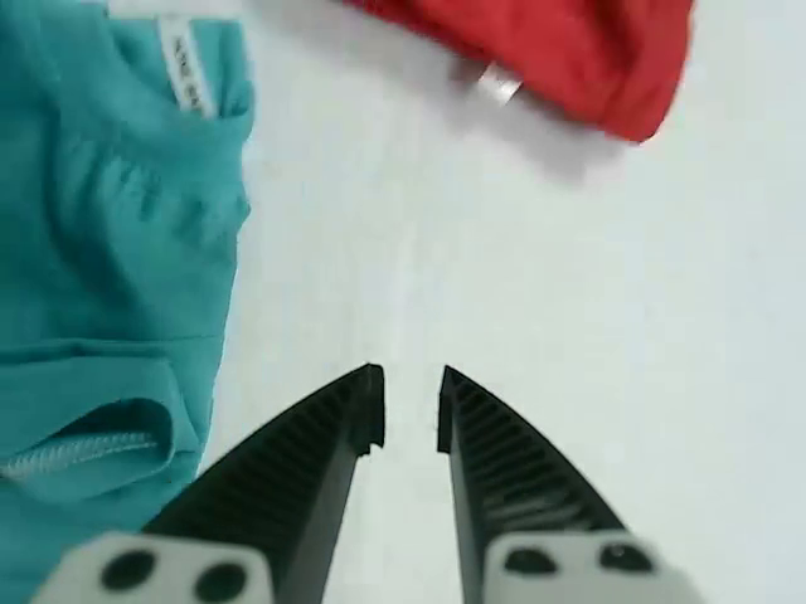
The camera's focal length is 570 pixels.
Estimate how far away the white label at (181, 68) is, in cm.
18.4
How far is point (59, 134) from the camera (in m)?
0.18
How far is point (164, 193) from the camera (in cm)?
19.3
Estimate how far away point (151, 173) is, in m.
0.19
